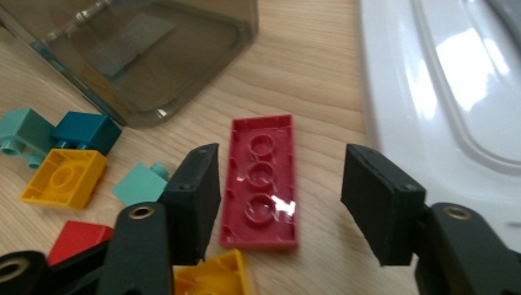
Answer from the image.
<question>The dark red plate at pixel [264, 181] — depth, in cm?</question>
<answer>12.3 centimeters</answer>
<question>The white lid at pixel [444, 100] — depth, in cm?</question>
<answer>13.2 centimeters</answer>
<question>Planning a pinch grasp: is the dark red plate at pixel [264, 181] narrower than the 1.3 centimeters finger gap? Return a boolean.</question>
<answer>false</answer>
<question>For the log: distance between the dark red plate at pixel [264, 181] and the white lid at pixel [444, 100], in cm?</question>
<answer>9.8 centimeters</answer>
